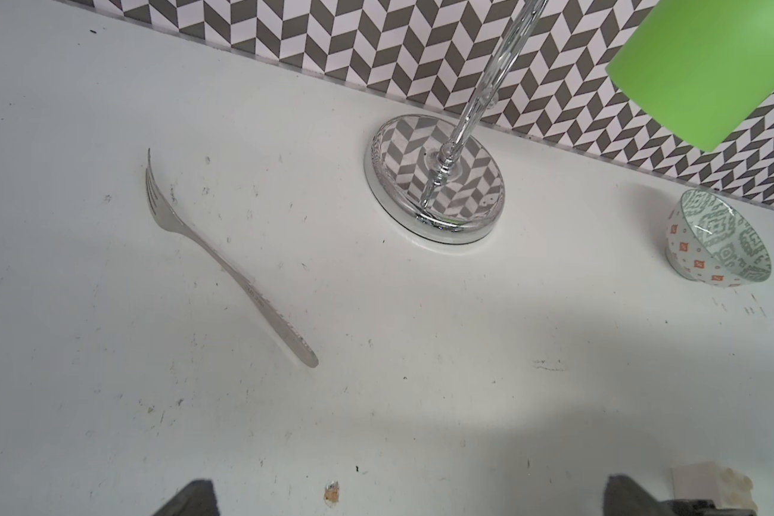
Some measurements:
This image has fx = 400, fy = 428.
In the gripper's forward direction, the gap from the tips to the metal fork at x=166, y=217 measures 206 mm.
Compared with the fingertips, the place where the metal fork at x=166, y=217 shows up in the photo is higher.
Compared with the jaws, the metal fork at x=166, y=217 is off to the left.
